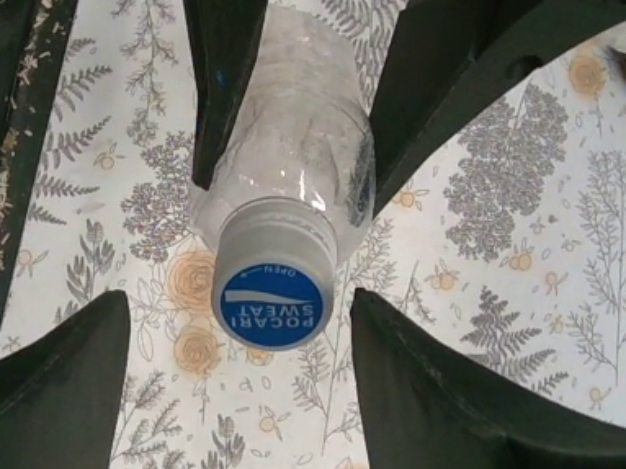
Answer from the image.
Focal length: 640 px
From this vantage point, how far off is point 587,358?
Around 18.5 in.
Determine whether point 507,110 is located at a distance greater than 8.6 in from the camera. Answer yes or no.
Yes.
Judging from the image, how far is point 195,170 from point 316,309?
Around 2.8 in.
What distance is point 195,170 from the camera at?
Around 7.9 in.
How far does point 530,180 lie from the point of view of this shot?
Around 18.1 in.
